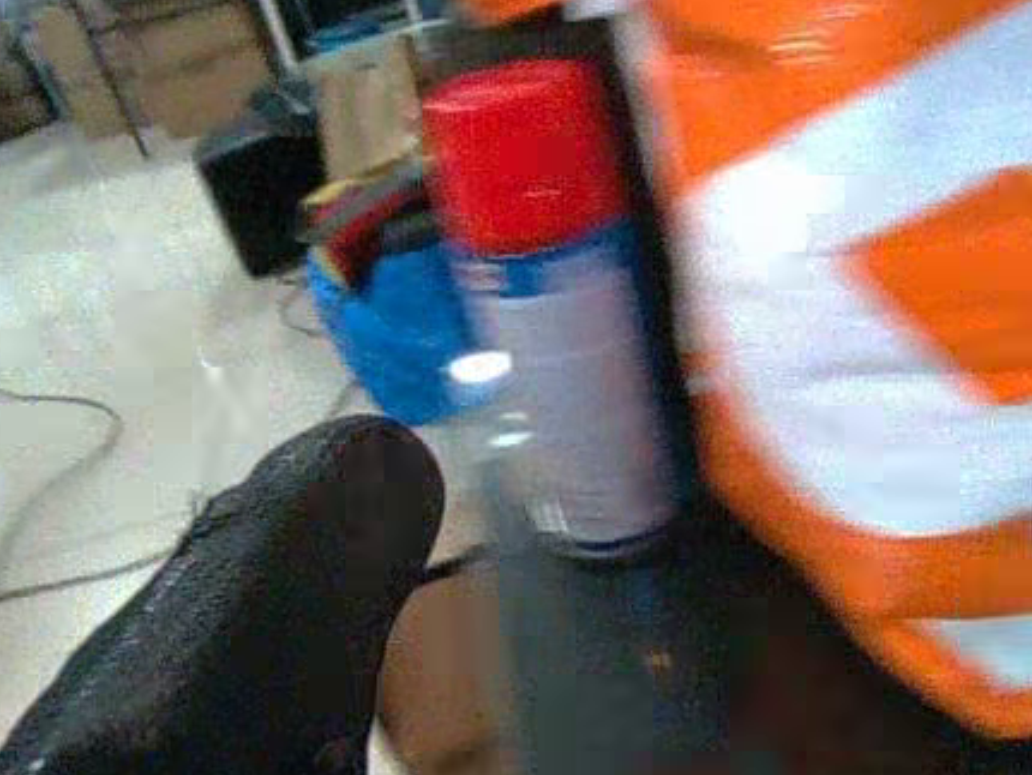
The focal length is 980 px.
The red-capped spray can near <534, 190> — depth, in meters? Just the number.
0.331

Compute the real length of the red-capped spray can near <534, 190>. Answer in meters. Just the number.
0.208

